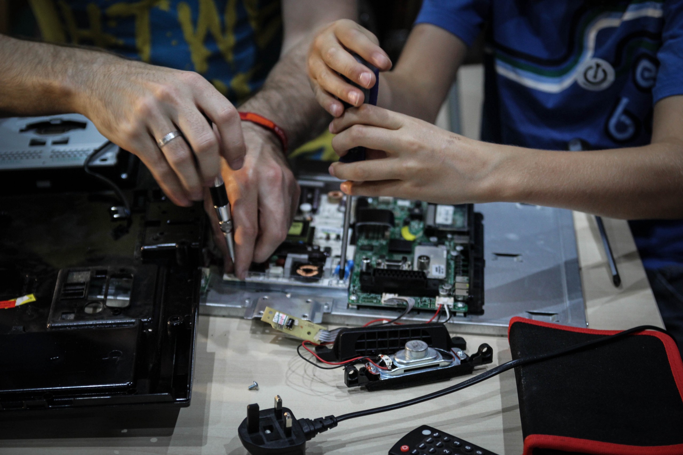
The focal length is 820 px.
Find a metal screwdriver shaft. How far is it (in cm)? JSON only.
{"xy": [223, 214], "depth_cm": 86.2}
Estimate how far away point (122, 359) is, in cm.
76.8
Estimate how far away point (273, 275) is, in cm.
91.6
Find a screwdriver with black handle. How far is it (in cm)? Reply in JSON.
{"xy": [356, 157], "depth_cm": 89.1}
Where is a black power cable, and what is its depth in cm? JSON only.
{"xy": [494, 371], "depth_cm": 78.8}
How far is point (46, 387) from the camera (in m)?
0.745
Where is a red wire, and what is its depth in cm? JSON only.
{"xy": [337, 363], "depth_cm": 82.9}
